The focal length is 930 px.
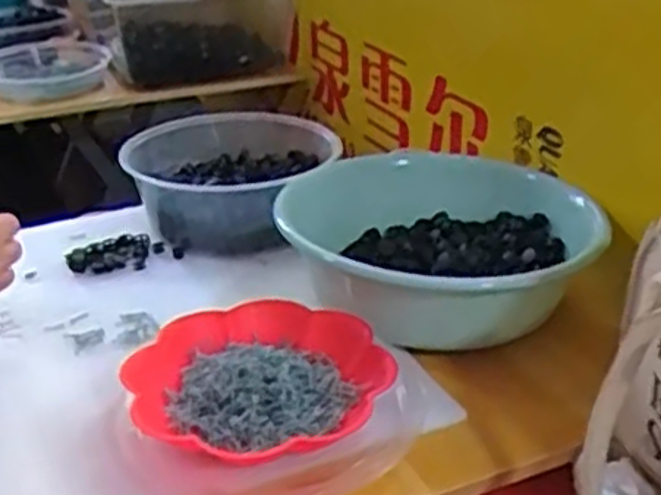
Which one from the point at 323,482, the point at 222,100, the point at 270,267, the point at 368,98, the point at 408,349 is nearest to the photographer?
the point at 323,482

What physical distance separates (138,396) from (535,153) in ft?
1.590

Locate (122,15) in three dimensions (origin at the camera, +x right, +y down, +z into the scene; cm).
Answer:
(-31.1, -34.7, 138.6)

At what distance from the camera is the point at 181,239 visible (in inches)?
37.58

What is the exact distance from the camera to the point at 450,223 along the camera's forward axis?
3.049 feet

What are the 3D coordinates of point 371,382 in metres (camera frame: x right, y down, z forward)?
(0.031, 0.102, 0.697)

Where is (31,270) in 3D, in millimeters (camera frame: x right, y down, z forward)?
(-299, 23, 930)

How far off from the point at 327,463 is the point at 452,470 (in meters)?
0.091

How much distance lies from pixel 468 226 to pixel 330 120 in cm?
53.6

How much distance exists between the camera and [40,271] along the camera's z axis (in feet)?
3.074

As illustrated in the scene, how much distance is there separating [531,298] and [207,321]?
271 mm

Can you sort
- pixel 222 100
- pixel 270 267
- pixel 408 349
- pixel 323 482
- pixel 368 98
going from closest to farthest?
pixel 323 482 → pixel 408 349 → pixel 270 267 → pixel 368 98 → pixel 222 100

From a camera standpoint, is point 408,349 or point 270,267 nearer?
point 408,349

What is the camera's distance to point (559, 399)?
2.435 ft

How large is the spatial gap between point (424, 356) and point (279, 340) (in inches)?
5.21

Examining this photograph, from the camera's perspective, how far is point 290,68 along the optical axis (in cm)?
141.8

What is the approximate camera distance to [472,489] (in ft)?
2.219

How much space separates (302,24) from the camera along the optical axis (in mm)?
1428

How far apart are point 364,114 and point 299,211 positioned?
0.401 m

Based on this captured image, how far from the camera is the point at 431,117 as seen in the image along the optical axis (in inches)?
44.45

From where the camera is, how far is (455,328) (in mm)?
786

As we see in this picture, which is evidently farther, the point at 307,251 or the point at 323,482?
the point at 307,251

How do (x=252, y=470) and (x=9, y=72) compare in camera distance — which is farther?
(x=9, y=72)
